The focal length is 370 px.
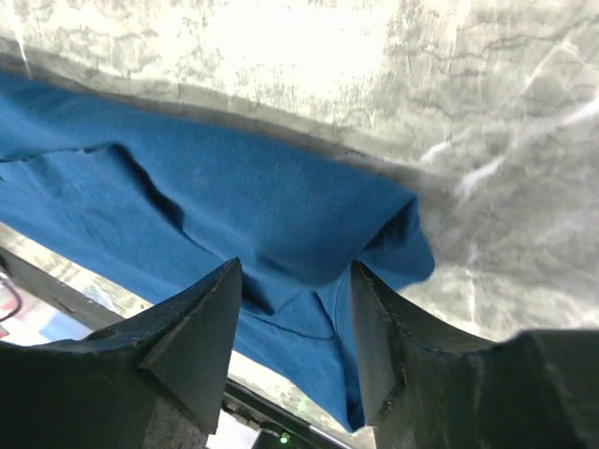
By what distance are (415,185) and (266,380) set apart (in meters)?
0.277

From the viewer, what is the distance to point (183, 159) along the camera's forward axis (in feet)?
0.488

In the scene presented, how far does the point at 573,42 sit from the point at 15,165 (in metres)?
0.268

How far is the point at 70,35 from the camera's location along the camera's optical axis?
0.165 metres

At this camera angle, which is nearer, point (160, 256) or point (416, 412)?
point (416, 412)

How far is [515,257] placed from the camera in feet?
0.428

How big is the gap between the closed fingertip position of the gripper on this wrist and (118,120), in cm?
10.0

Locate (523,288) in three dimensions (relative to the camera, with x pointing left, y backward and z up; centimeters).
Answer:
(-8.2, -13.7, -2.5)

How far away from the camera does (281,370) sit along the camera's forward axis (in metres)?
0.264

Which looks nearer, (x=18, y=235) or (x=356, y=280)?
(x=356, y=280)

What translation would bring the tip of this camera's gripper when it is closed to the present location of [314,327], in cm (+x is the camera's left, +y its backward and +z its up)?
(-1.0, -6.8, -4.4)

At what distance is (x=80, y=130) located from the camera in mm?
164

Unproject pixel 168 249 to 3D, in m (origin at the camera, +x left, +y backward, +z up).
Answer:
(0.084, -0.224, -0.016)

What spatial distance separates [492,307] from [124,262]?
236 millimetres

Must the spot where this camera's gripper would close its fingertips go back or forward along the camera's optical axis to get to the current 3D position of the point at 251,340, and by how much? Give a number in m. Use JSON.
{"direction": "forward", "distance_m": 0.107}

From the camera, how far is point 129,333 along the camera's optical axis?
77 mm

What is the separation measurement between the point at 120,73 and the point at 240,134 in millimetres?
72

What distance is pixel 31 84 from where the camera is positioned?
7.07 inches

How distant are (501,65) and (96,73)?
173mm

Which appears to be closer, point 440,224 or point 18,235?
point 440,224

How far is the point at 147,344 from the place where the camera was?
68mm

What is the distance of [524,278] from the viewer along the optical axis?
134 mm

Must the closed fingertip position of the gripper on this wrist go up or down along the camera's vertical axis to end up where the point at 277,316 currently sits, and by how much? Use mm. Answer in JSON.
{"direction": "down", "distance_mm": 39}

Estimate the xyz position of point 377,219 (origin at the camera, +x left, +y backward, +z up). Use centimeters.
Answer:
(-2.5, -12.9, 0.1)

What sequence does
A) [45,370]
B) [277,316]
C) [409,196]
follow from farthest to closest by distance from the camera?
[277,316], [409,196], [45,370]

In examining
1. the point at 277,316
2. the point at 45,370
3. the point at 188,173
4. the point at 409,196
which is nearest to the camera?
the point at 45,370

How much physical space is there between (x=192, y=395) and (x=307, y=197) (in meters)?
0.074
